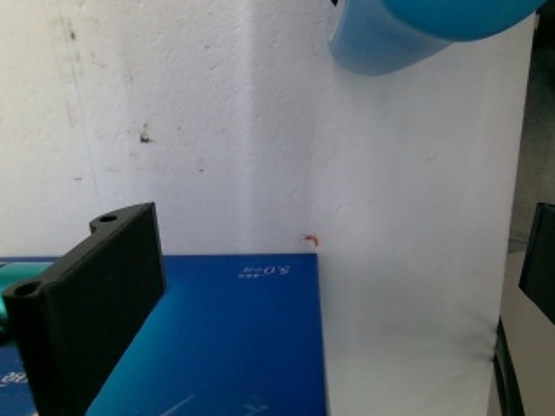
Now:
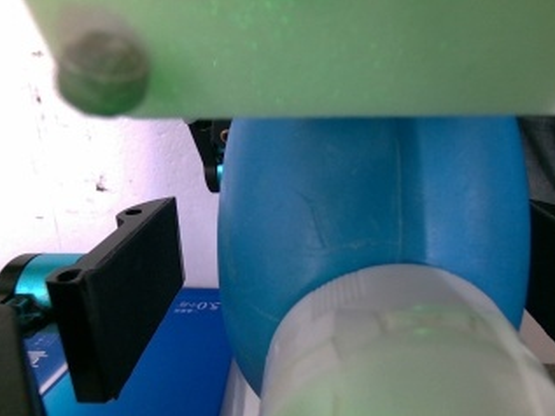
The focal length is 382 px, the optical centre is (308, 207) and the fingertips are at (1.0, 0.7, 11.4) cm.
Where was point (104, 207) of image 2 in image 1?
[150, 161]
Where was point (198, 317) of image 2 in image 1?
[267, 280]
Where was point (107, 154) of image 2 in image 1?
[152, 97]
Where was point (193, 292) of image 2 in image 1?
[257, 258]
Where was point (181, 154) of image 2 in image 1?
[236, 92]
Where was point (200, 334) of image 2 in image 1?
[275, 297]
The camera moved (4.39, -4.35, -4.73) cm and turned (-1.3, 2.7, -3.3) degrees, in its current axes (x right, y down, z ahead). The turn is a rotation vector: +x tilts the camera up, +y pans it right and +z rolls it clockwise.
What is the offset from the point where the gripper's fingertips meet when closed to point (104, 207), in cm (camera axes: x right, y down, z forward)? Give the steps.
In image 1: (150, 161)
Lens distortion: small
With the camera's turn undone = (150, 161) rotated by (1.3, -2.7, 3.3) degrees = (131, 141)
Parallax in y = 141 - 207 = -66 px
Pixels from centre = 141 - 207 = -66 px
Depth = (focal length * move down - pixels from centre * move ahead) / parallax = (382 * (-4.35) - (-66) * (-4.73)) / (-66) = (-1661.7 - 312.18) / (-66) = -1973.88 / (-66) = 29.9 cm
Right of the camera ~ -16.2 cm
Down from the camera ~ -0.1 cm
From the fingertips = (right, down, depth) - fingertips = (-16.2, -0.1, 29.9) - (1.0, 0.7, 11.4) = (-17.2, -0.8, 18.5) cm
Between the fingers? no
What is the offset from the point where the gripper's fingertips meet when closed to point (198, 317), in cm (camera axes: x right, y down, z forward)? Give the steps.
In image 1: (267, 280)
Lens distortion: small
With the camera's turn undone = (267, 280) rotated by (1.3, -2.7, 3.3) degrees = (245, 268)
Parallax in y = 268 - 317 = -49 px
Pixels from centre = 268 - 207 = 61 px
Depth = (focal length * move down - pixels from centre * move ahead) / parallax = (382 * (-4.35) - 61 * (-4.73)) / (-49) = (-1661.7 - (-288.53)) / (-49) = -1373.17 / (-49) = 28.0 cm
Right of the camera = (x - centre x) * depth / focal length = (198 - 308) * 28.0 / 382 = -8.1 cm
Down from the camera = (y - centre y) * depth / focal length = (317 - 207) * 28.0 / 382 = 8.1 cm
From the fingertips = (right, down, depth) - fingertips = (-8.1, 8.1, 28.0) - (1.0, 0.7, 11.4) = (-9.1, 7.4, 16.6) cm
Between the fingers? no
